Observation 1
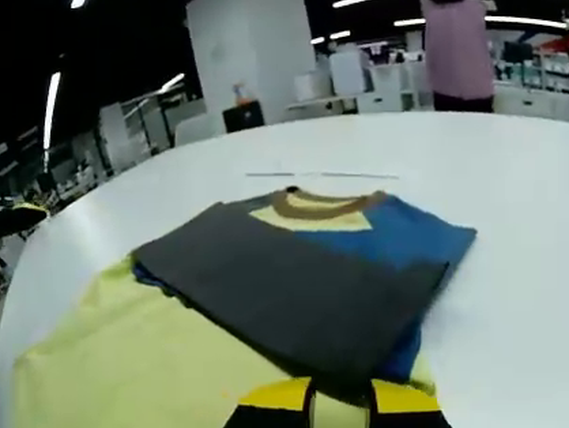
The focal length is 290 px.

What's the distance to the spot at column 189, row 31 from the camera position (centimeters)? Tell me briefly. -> About 294.0 cm from the camera.
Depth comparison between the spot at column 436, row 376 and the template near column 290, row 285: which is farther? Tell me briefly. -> The more distant is the template near column 290, row 285.
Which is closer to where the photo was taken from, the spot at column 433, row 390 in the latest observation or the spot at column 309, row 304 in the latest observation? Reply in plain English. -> The spot at column 433, row 390 in the latest observation, by the look of it.
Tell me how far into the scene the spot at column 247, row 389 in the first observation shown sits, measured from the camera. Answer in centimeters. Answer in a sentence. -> The camera is 13.5 cm from the spot at column 247, row 389 in the first observation shown.
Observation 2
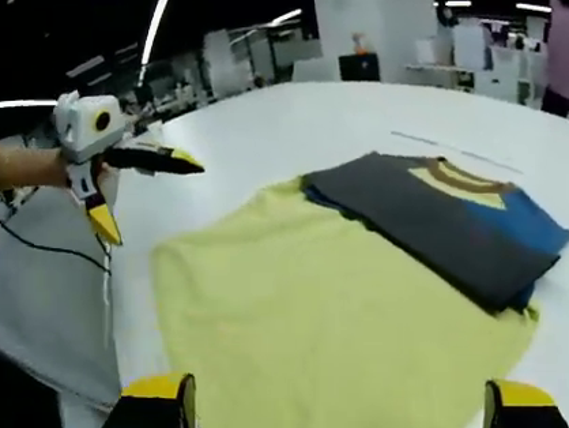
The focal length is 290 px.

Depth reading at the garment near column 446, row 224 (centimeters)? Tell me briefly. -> 26.4 cm or so.
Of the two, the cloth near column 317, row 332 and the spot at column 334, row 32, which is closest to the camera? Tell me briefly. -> Pretty sure it's the cloth near column 317, row 332.
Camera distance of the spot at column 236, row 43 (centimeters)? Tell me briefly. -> I'd estimate 474.3 cm.
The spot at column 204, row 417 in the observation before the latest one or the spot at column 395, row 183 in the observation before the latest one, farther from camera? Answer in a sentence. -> The spot at column 395, row 183 in the observation before the latest one sits farther back.
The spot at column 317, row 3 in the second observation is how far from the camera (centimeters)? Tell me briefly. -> Approximately 280.9 cm.
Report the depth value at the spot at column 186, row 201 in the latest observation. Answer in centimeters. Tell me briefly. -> About 49.4 cm.
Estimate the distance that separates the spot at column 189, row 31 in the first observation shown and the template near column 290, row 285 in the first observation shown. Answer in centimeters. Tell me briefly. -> ~381.3 cm
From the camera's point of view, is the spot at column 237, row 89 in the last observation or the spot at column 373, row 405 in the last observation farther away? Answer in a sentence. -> That's the spot at column 237, row 89 in the last observation.
